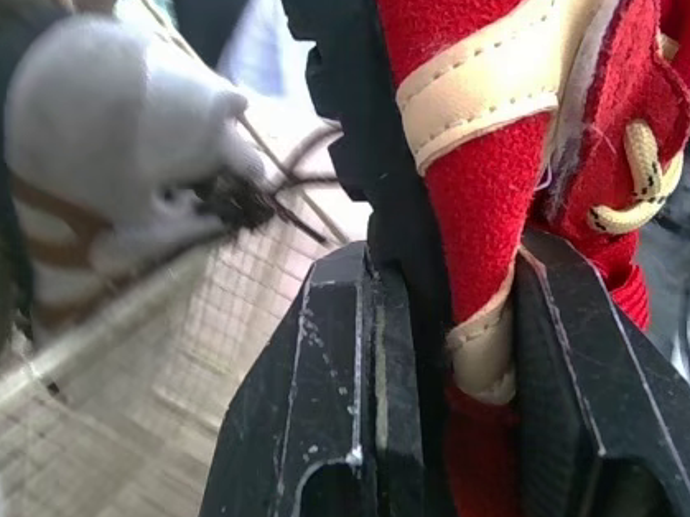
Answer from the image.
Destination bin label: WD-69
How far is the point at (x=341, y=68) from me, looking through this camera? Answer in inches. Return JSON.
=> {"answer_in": 2.9}
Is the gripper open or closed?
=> The gripper is closed on the item it is holding.
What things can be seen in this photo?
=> Black gripper jaws, a red shoe-like item with cream trim, a blurry grey-white object, a grid-patterned surface
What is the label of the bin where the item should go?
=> The destination bin label is WD-69.
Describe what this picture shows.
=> Black gripper jaws hold a red, cream-trimmed item that looks like a shoe with a black treaded edge, while a blurry grey-white object sits off to the left near a grid-patterned surface.
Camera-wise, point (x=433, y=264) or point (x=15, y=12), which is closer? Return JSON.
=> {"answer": "point (x=433, y=264)"}
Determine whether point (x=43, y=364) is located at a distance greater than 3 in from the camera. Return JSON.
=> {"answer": true}
